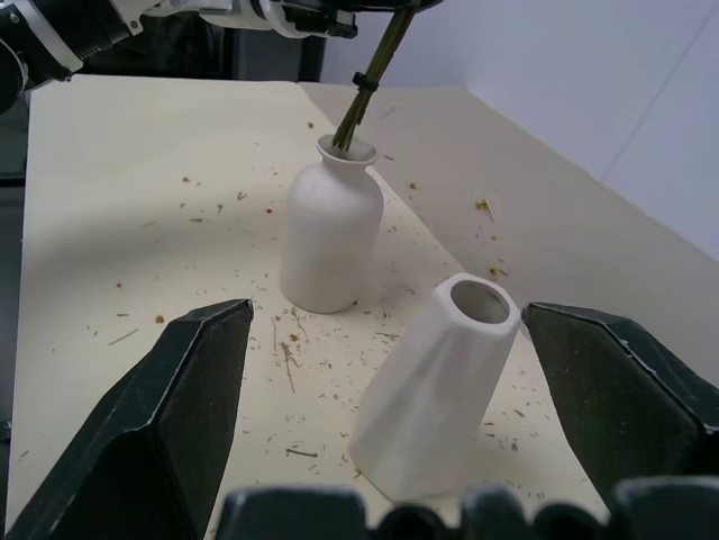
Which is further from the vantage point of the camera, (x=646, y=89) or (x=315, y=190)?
(x=646, y=89)

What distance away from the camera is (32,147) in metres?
0.471

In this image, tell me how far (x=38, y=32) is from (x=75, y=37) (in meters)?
0.020

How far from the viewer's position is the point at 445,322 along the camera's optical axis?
0.207 metres

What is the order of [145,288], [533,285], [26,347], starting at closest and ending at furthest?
[26,347], [145,288], [533,285]

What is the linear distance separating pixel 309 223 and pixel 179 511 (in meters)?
0.271

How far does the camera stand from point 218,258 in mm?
406

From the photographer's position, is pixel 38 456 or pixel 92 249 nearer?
pixel 38 456

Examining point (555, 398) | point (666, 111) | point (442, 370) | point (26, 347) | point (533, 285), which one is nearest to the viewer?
point (555, 398)

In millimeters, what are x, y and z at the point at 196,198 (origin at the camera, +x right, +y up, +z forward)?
(-170, 74, 468)

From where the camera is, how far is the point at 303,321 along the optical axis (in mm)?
371

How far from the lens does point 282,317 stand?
0.368 meters

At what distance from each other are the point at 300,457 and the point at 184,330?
0.774 feet

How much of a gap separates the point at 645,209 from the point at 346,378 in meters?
0.568

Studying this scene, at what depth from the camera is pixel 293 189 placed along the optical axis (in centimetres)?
33.6

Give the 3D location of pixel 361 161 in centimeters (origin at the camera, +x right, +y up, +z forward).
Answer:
(0.3, 7.8, 32.2)

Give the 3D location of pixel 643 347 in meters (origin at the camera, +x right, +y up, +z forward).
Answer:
(0.046, -0.012, 0.070)

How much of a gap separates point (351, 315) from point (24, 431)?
0.779ft

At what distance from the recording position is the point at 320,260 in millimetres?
339

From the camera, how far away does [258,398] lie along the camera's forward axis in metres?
0.307

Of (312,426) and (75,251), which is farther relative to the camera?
(75,251)

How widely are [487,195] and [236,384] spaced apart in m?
0.581

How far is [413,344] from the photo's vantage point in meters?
0.227
